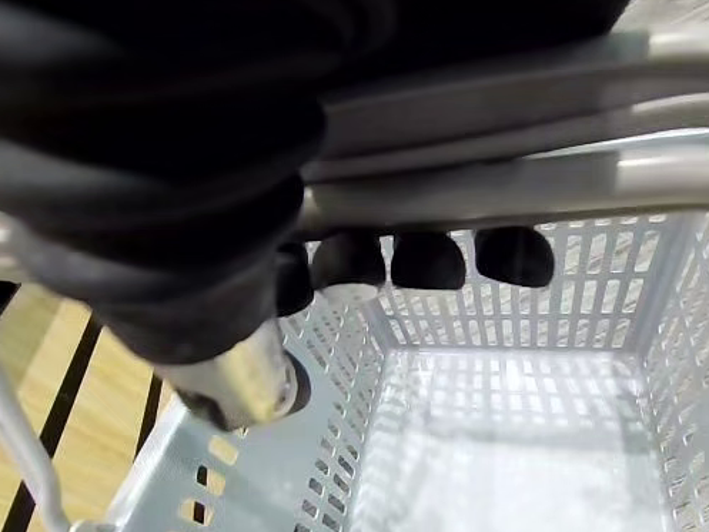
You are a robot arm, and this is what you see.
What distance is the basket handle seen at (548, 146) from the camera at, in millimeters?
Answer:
70
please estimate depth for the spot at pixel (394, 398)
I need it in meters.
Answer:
0.36
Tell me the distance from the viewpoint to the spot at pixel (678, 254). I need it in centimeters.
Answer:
25
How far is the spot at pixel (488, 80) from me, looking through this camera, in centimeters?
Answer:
6
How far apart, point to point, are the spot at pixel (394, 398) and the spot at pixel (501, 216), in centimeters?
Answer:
31
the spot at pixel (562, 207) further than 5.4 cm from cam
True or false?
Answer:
True.
